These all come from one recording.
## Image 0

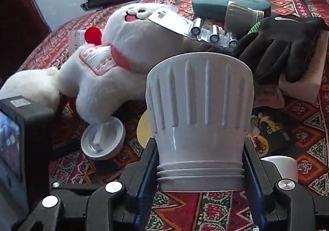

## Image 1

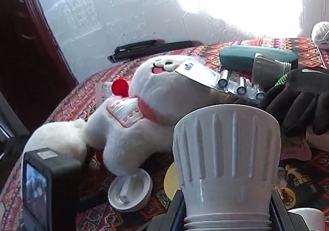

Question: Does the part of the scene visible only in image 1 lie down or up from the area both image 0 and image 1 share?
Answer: up

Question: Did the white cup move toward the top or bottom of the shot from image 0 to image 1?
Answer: bottom

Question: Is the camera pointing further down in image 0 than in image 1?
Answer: yes

